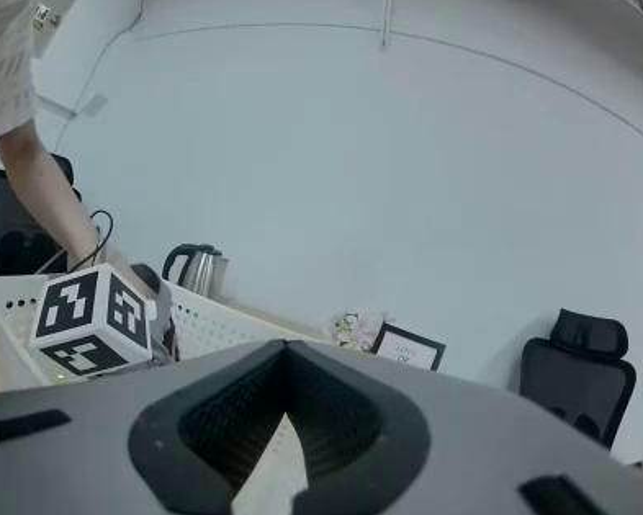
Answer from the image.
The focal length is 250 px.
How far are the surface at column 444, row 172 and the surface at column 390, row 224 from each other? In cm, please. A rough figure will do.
29 cm.

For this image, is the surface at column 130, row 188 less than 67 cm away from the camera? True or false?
False.

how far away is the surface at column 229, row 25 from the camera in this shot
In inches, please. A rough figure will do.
35 in.

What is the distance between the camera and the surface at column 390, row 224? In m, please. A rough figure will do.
0.89 m.

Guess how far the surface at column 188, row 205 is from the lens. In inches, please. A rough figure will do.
37 in.

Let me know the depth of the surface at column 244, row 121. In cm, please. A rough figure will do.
92 cm.

